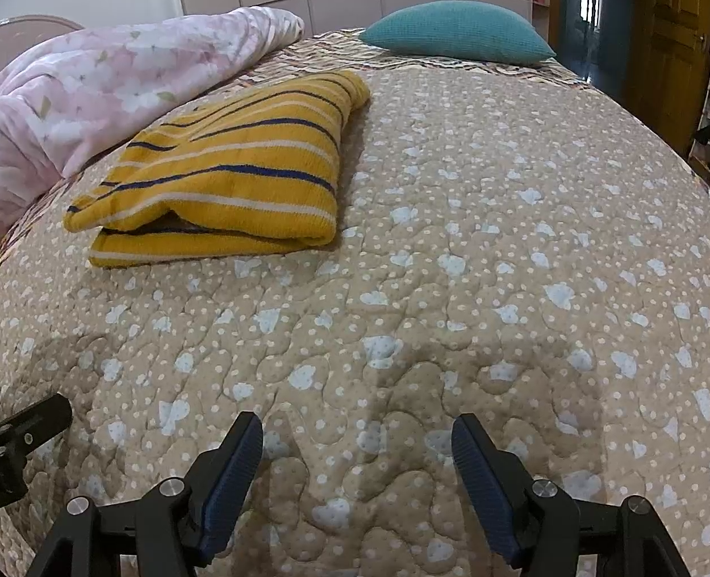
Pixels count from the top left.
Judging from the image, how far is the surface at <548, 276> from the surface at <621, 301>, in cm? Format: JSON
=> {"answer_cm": 4.6}
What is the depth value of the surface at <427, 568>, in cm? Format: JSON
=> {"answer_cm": 8.5}
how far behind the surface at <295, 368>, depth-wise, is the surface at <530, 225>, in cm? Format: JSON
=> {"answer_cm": 5.1}
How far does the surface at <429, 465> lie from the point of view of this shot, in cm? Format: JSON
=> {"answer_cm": 10.9}
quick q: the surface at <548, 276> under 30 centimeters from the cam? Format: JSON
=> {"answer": true}
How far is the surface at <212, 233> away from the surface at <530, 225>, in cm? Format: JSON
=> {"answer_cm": 19.3}
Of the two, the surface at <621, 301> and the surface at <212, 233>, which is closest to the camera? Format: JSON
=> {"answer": "surface at <621, 301>"}
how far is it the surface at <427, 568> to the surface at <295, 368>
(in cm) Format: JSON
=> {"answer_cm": 9.5}
